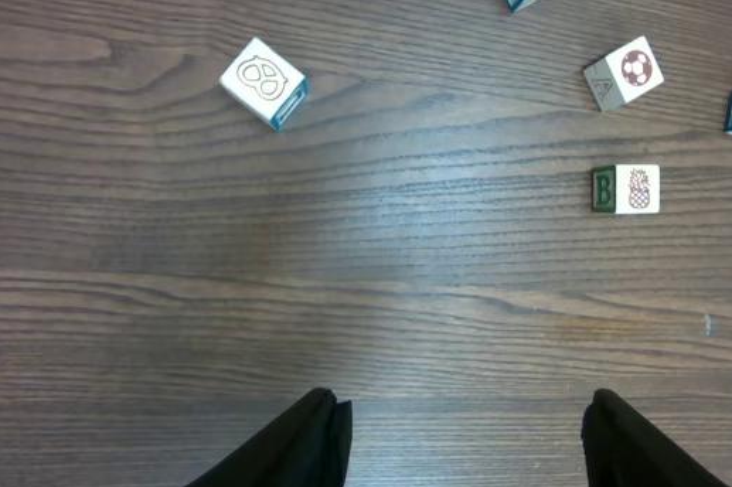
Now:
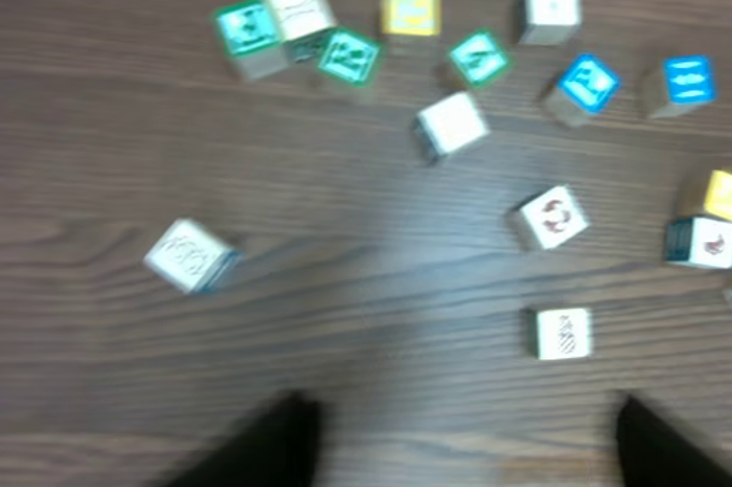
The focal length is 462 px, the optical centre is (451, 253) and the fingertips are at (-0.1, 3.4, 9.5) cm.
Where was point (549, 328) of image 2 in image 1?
[626, 182]
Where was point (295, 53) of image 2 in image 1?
out of view
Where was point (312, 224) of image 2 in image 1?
[383, 66]
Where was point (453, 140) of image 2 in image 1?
out of view
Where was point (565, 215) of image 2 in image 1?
[645, 68]
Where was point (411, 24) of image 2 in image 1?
out of view
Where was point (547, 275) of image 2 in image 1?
[614, 137]
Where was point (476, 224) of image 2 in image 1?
[549, 79]
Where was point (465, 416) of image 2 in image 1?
[531, 275]
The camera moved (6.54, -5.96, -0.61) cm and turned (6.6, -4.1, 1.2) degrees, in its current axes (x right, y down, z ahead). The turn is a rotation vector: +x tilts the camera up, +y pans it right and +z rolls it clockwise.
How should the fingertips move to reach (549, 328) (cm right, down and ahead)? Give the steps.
In image 1: (626, 182)
Lens distortion: small
Without the rotation = (626, 182) rotated by (-6.6, 4.1, -1.2) degrees = (662, 230)
Shift in x = 662 - 549 = 113 px
Pixels from centre = 662 - 451 = 211 px
Depth = (focal length · move right - pixels from centre · move ahead) / shift = (462 · 6.54 - 211 · (-0.61)) / 113 = (3021.48 - (-128.71)) / 113 = 3150.19 / 113 = 27.9 cm
Right of the camera = (x - centre x) · depth / focal length = (549 - 451) · 27.9 / 462 = 5.9 cm
Down from the camera = (y - centre y) · depth / focal length = (328 - 253) · 27.9 / 462 = 4.5 cm
From the fingertips = (right, down, depth) - fingertips = (5.9, 4.5, 27.9) - (-0.1, 3.4, 9.5) = (6.0, 1.1, 18.4) cm
If I closed now, would that point be between the fingertips? no
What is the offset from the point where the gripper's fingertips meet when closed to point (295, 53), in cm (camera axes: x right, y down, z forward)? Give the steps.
In image 1: out of view, so can't triangulate
Depth ≈ 27.7 cm
Right of the camera ≈ -9.5 cm
Down from the camera ≈ -12.1 cm
From the fingertips = (right, down, depth) - fingertips = (-9.5, -12.1, 27.7) - (-0.1, 3.4, 9.5) = (-9.4, -15.5, 18.2) cm
If I closed now, would that point be between the fingertips? no
